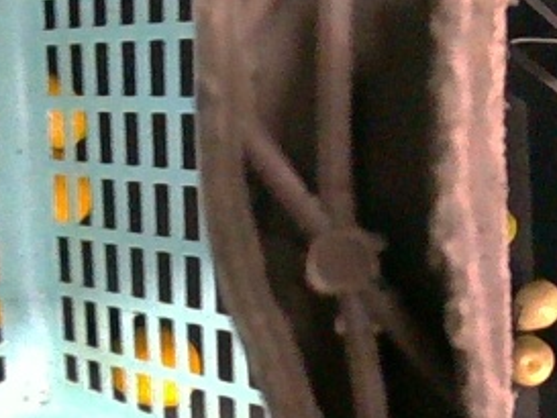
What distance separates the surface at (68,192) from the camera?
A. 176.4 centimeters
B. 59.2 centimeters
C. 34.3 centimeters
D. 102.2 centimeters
C.
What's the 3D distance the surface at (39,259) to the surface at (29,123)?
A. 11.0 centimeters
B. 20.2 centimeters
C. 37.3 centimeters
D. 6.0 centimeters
D.
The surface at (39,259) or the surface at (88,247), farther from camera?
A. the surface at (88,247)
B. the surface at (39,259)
A.
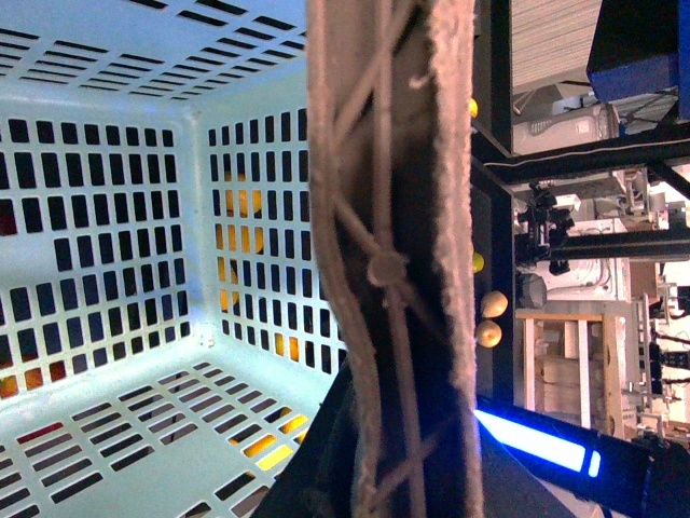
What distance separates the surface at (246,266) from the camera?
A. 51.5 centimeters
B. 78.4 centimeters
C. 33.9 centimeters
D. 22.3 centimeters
C.
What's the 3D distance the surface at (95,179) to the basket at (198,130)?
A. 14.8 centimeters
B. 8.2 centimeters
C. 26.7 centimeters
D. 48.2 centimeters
B.
